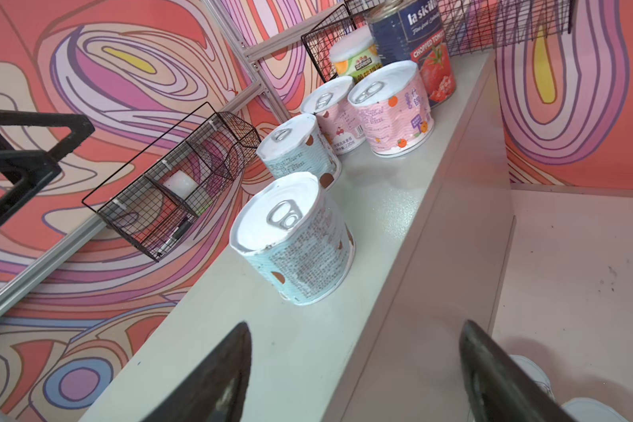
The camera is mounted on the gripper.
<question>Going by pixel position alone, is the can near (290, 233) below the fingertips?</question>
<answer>No.</answer>
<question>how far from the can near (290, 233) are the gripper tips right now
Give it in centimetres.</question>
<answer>Around 8.3 centimetres to the can near (290, 233).</answer>
